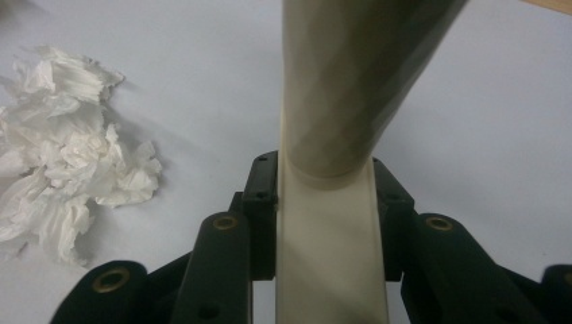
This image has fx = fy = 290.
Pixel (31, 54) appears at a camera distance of 219 mm.
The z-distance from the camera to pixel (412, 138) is 183 mm.
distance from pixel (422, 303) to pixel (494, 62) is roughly 210 mm
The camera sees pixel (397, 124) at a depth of 187 mm.
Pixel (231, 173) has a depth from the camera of 177 mm.
